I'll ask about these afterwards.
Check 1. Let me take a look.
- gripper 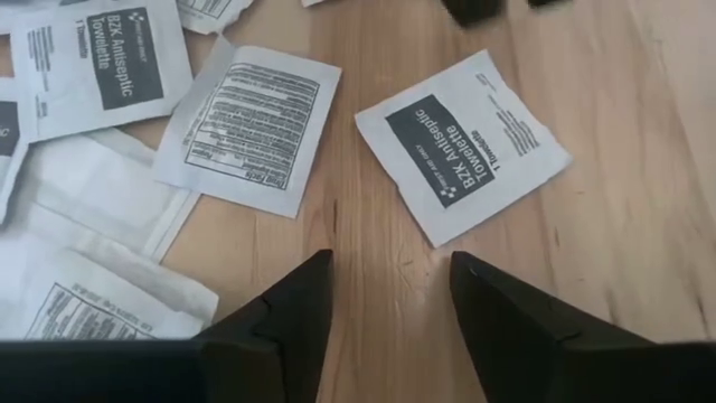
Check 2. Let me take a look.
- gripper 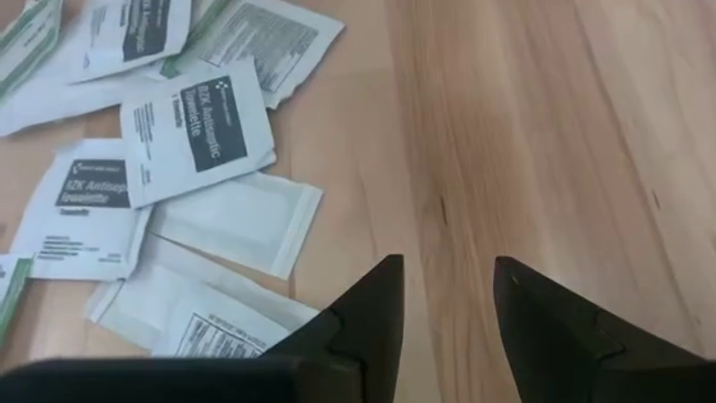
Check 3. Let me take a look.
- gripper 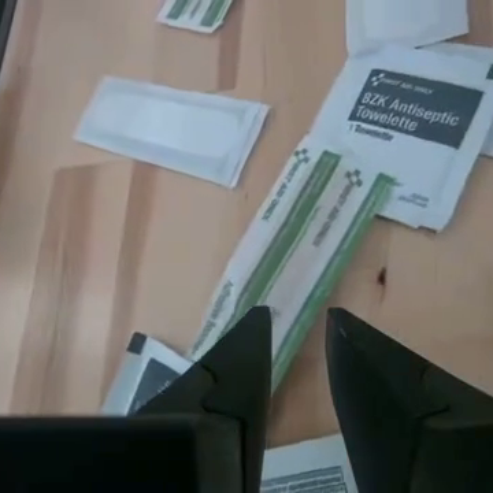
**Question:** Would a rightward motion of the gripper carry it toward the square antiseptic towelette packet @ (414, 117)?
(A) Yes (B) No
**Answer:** A

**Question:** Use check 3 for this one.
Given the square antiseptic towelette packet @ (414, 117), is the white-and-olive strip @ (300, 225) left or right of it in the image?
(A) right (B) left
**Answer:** B

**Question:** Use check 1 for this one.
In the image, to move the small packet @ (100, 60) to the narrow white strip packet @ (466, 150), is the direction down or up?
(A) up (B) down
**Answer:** B

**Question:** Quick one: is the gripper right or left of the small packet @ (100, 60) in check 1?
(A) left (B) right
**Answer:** B

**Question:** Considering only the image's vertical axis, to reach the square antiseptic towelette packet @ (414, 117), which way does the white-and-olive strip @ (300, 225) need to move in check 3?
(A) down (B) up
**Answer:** B

